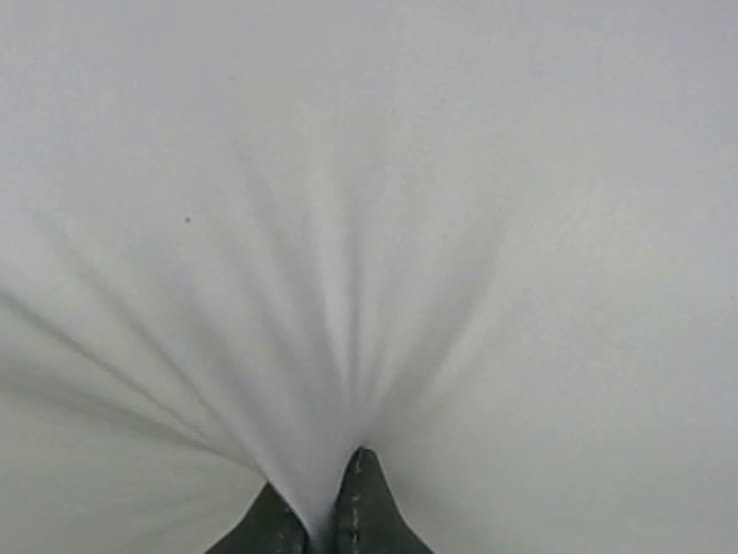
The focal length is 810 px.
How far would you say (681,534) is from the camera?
200 millimetres

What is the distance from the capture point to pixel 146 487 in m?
0.17

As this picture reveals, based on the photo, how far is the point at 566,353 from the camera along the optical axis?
198 millimetres

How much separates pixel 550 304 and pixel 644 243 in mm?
31

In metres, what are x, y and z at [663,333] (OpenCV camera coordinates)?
(0.074, 0.014, 0.204)

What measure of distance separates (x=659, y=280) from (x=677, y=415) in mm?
34

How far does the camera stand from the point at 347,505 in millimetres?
110

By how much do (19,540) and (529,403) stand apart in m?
0.12

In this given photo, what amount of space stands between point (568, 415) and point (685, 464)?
0.113 feet

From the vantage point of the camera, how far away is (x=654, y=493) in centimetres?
19.9

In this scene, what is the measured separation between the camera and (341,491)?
0.12 meters

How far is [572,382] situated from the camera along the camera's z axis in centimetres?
19.7

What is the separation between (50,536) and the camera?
0.551 feet

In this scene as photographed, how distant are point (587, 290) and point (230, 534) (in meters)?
0.13

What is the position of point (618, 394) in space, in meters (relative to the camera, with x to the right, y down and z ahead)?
(0.062, 0.029, 0.199)

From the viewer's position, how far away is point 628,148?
215mm

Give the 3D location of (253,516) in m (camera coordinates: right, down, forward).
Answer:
(-0.016, 0.032, 0.107)

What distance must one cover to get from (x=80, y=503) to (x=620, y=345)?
13.2cm
